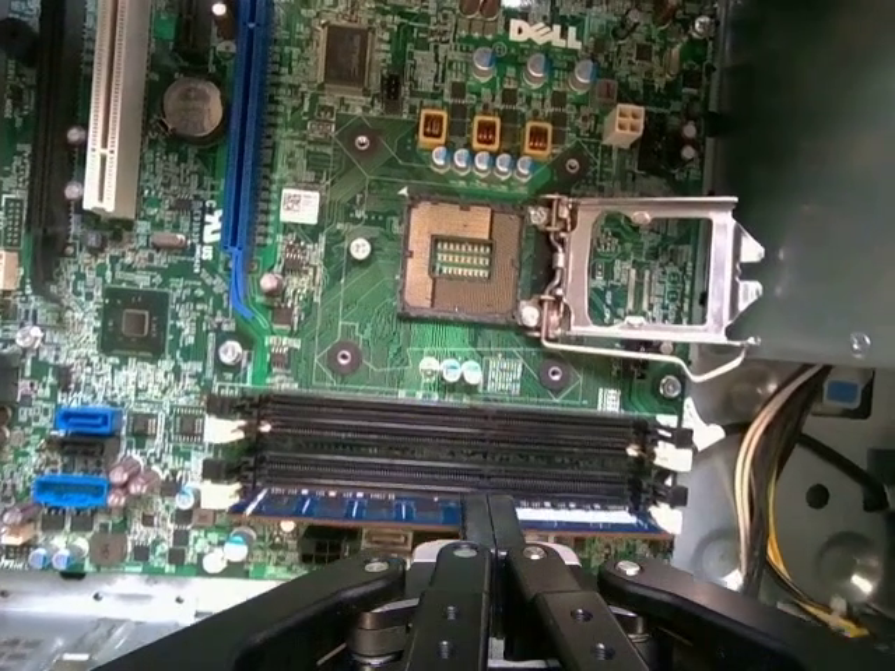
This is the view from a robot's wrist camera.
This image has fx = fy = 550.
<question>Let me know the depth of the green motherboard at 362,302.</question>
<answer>About 193 millimetres.</answer>
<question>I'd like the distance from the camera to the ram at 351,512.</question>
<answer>About 168 millimetres.</answer>
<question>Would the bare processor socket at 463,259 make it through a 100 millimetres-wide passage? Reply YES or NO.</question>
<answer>YES.</answer>
